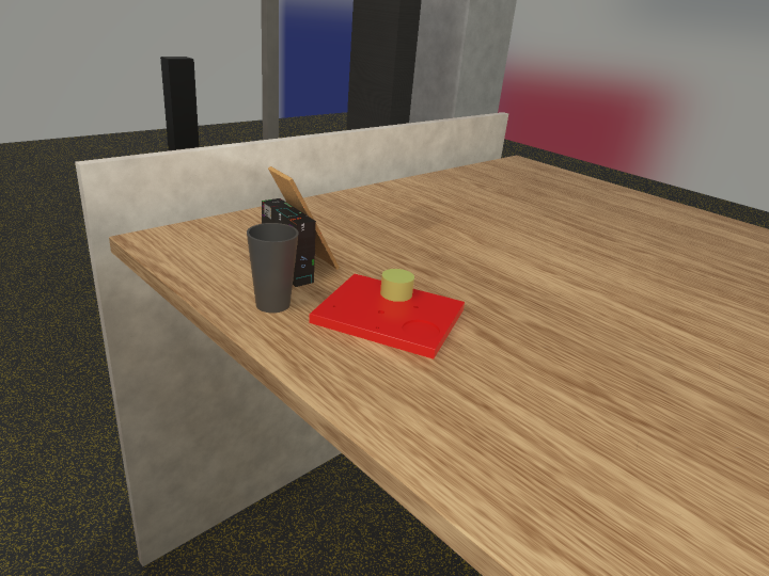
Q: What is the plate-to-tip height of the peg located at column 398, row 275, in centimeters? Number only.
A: 2.8
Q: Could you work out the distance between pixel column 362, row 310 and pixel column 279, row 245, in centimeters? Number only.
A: 13.9
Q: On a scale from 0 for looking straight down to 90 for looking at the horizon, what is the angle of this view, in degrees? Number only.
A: 63
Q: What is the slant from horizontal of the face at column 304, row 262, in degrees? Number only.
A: 90
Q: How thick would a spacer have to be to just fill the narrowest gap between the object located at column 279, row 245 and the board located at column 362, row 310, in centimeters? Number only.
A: 4.1
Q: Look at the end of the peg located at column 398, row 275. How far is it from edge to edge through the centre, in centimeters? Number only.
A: 4.5
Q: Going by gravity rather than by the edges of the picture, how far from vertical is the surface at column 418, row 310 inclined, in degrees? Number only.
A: 89
